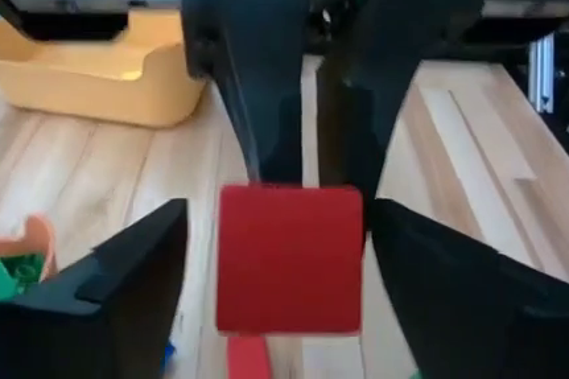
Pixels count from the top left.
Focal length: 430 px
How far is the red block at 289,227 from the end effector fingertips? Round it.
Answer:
Roughly 2 cm.
